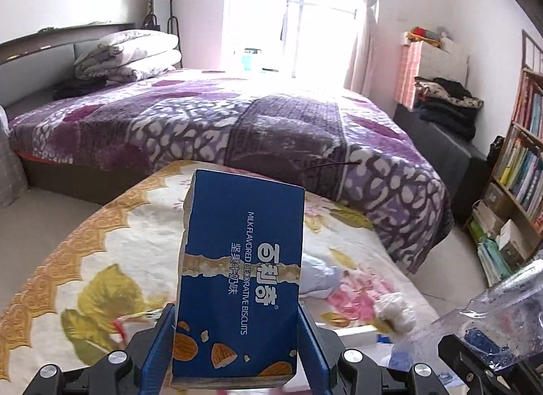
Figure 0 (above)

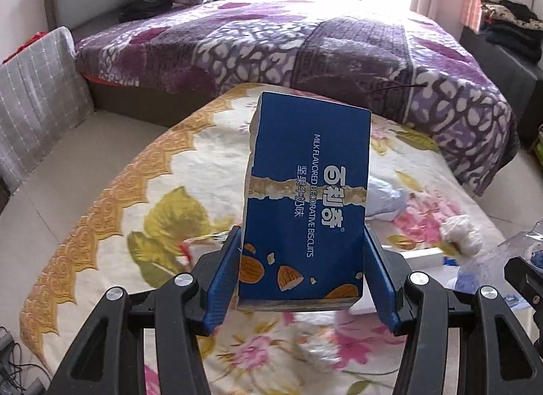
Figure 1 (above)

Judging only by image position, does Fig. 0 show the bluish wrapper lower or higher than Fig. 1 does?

lower

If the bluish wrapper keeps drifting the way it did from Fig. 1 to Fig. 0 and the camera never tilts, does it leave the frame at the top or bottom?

bottom

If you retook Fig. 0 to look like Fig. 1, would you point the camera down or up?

down

